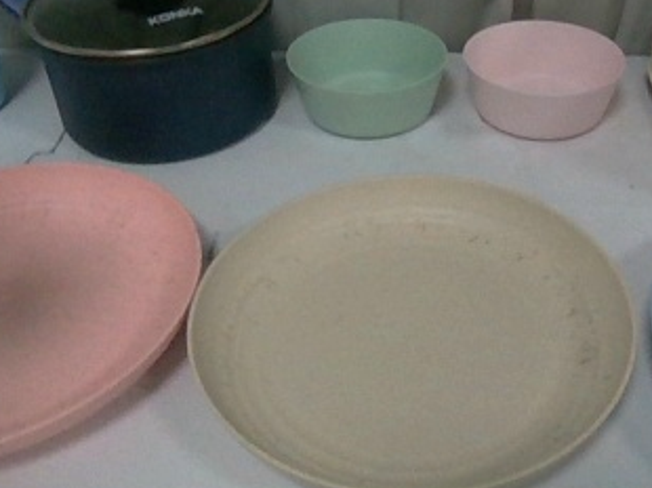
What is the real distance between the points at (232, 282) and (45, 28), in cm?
24.0
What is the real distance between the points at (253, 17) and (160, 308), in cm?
22.1
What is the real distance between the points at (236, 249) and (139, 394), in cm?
9.3
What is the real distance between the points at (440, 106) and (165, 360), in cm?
30.4
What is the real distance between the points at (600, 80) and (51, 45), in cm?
40.4
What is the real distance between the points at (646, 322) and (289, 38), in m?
0.370
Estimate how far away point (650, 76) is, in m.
0.638
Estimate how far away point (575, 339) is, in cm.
43.4
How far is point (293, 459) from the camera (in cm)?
36.3
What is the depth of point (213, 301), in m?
0.425
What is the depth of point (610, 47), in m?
0.692
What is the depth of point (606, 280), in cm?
44.7
